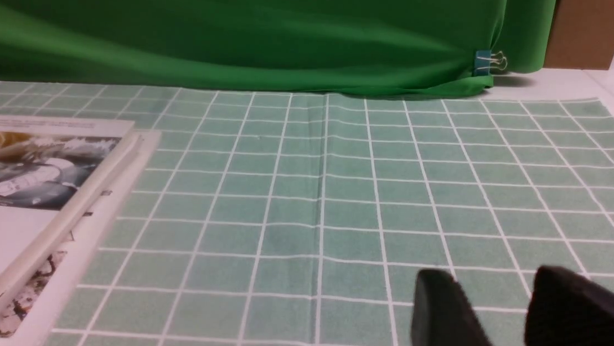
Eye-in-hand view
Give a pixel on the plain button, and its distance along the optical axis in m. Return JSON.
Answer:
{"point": null, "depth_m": null}
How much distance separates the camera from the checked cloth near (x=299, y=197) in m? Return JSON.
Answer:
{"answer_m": 0.435}
